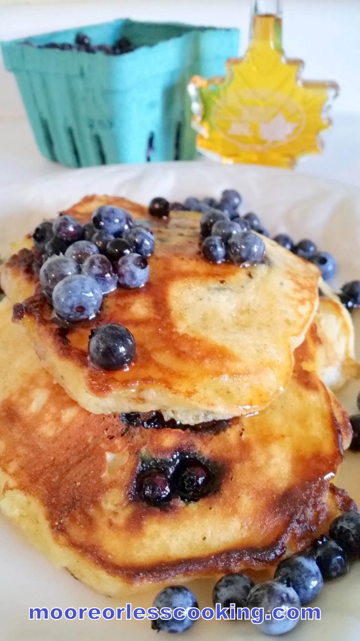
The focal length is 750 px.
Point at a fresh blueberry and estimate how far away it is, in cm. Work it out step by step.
Position in the image: (273, 601)
Edges: (265, 581), (284, 633)
Span in pixels = √((284 - 265)² + (633 - 581)²) = 55 px
True span ≈ 1.3 cm
Distance from the camera = focal length × true span / span in pixels = 750 × 1.3 / 55 = 17.7 cm
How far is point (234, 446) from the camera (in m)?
0.193
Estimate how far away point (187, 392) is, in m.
0.184
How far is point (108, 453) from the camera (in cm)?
19.0
